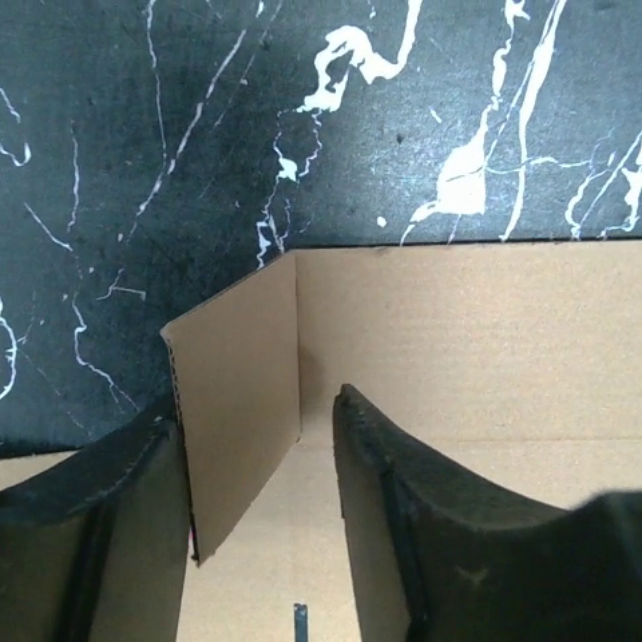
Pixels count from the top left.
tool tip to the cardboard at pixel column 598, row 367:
9.5 centimeters
